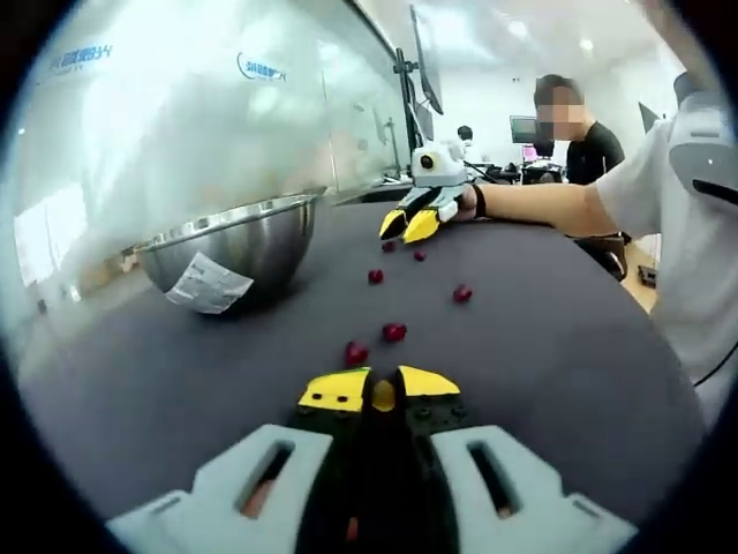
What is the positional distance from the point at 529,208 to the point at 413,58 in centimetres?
310.2

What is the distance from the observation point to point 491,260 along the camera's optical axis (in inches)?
10.17

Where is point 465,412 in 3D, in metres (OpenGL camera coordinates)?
(0.031, -0.051, -0.070)

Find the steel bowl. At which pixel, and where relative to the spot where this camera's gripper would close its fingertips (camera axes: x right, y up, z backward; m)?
(231,244), offset (-0.093, 0.065, -0.016)

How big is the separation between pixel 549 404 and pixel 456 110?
4158 mm

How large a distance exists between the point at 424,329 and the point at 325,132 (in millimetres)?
1108

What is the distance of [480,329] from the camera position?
151 mm

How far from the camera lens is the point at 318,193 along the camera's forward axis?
39.68 inches

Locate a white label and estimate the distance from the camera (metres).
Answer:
[205, 285], 0.144 metres

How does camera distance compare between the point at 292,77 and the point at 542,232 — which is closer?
the point at 542,232

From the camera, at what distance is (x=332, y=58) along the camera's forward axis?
3.087 feet

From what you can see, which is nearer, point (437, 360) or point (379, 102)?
point (437, 360)

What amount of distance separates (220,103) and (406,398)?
0.754m

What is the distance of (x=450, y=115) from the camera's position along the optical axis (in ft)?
10.605

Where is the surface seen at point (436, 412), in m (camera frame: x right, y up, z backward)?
(0.021, -0.052, -0.073)

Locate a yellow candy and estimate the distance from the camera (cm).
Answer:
(382, 396), 10.9 cm

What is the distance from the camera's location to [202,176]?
0.462m

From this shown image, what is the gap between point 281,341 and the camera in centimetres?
16.3

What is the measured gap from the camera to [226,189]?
54.8 cm

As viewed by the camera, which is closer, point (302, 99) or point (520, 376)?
point (520, 376)

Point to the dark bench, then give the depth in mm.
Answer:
(541, 346), 122 mm
